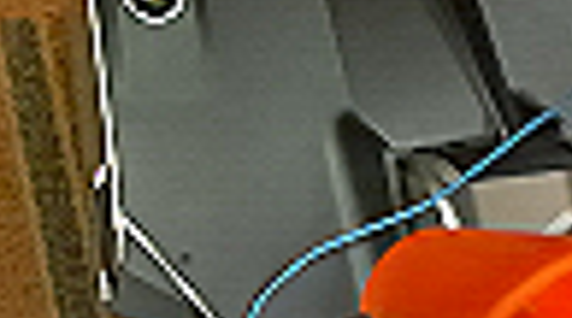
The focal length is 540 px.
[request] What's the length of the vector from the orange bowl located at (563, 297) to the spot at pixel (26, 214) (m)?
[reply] I get 0.659 m.
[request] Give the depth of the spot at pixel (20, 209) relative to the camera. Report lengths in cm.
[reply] Its depth is about 67.8 cm.
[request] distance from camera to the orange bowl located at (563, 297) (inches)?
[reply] About 6.4 in from the camera.
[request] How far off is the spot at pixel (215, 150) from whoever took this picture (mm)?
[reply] The camera is 460 mm from the spot at pixel (215, 150).
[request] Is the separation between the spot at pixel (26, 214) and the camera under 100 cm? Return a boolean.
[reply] true
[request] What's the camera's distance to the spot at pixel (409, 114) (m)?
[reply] I'd estimate 0.551 m.
